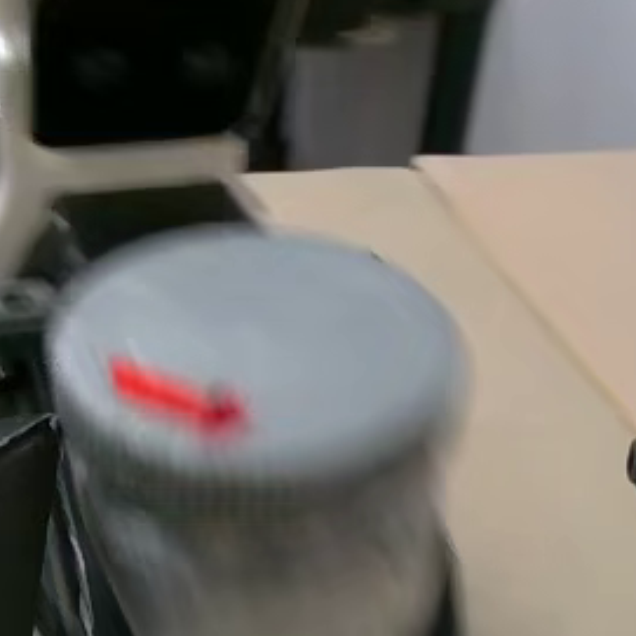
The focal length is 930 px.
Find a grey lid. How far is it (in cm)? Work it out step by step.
Location: (334, 353)
Opposite edges: (50, 360), (461, 360)
Size in pixels = 461 - 50 = 411 px
Actual size ≈ 4.5 cm
Distance = focal length · actual size / size in pixels = 930 · 4.5 / 411 = 10.2 cm
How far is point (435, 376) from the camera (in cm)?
9.8
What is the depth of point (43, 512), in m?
0.10
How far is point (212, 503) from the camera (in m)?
0.09
